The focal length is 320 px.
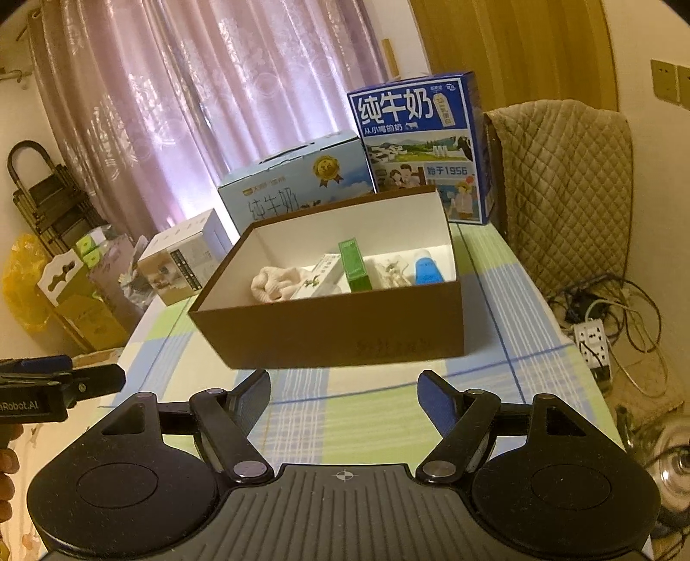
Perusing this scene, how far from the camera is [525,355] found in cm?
33.4

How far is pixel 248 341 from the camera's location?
40.6cm

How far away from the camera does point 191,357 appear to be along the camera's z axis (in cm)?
51.7

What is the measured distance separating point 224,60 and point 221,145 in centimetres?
42.8

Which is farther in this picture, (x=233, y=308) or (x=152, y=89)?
(x=152, y=89)

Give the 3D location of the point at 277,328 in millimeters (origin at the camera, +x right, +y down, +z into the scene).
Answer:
(-79, 35, 378)

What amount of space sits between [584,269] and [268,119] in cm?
139.5

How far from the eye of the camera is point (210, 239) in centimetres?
63.0

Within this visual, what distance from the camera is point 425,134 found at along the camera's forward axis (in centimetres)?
49.4

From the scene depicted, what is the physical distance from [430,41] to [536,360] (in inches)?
23.30

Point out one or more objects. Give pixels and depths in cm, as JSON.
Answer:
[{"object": "brown box", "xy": [345, 332], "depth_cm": 36.4}]

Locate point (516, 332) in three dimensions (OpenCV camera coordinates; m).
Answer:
(0.215, 0.042, 0.362)

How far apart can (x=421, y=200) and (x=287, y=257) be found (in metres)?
0.272

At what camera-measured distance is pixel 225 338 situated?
41.1 cm

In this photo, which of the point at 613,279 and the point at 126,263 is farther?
the point at 126,263

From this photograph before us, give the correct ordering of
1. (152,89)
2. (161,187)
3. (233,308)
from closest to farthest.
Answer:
(233,308) → (152,89) → (161,187)

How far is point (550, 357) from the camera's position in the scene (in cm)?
31.8

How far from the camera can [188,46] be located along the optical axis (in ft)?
3.310
